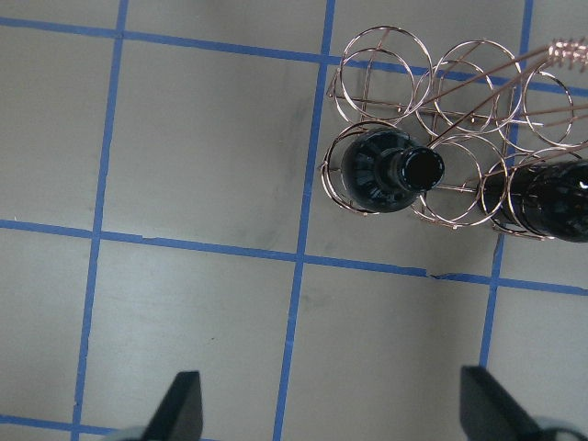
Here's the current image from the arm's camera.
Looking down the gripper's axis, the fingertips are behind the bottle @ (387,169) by 15.6 centimeters.
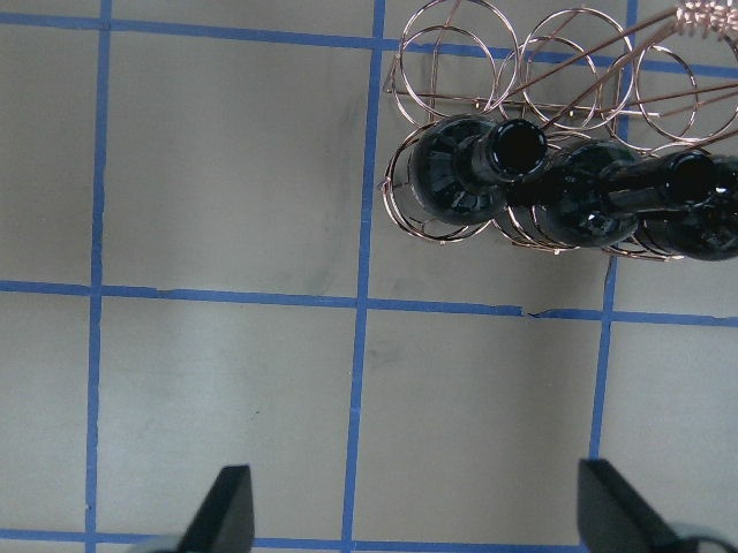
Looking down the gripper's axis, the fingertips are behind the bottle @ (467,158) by 16.6 centimeters.
